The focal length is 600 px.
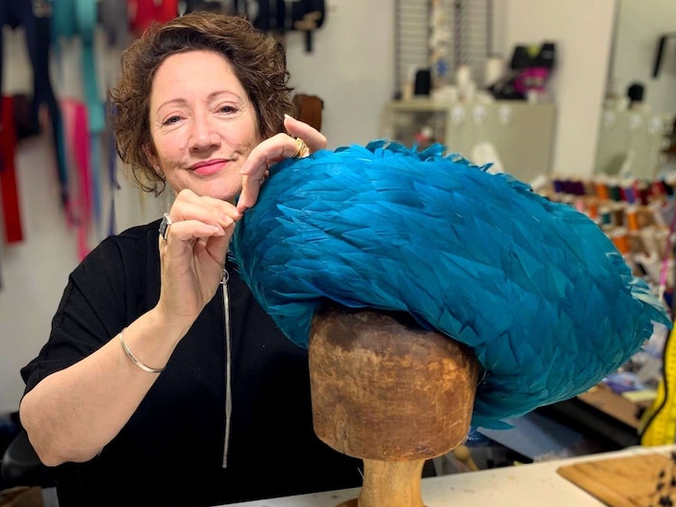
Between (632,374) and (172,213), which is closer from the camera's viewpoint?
(172,213)

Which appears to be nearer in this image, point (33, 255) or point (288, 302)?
point (288, 302)

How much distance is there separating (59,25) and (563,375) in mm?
1194

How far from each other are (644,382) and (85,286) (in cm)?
99

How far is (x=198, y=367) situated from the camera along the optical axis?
1.91 feet

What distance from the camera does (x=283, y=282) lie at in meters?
0.41

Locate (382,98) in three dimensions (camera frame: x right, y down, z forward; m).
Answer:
(0.08, -0.29, 1.15)

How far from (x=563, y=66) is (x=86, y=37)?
1117mm

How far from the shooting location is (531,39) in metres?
1.60

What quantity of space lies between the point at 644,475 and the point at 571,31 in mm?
1143

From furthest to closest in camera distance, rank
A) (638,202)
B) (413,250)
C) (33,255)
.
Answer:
(638,202)
(33,255)
(413,250)

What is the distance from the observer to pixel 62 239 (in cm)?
86

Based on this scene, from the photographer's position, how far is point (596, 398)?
3.47 feet

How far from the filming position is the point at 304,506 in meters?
0.60

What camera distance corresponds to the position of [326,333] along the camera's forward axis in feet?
1.42

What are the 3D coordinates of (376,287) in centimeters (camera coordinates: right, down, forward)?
(2, 2, 39)

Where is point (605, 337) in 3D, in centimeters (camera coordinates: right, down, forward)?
(19, 6, 44)

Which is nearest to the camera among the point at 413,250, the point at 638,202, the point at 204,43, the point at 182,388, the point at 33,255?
the point at 413,250

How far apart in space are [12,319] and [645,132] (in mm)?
1224

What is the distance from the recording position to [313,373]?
0.45 metres

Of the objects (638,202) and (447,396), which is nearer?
(447,396)

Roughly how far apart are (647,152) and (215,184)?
109 cm

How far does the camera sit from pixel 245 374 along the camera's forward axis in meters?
0.60
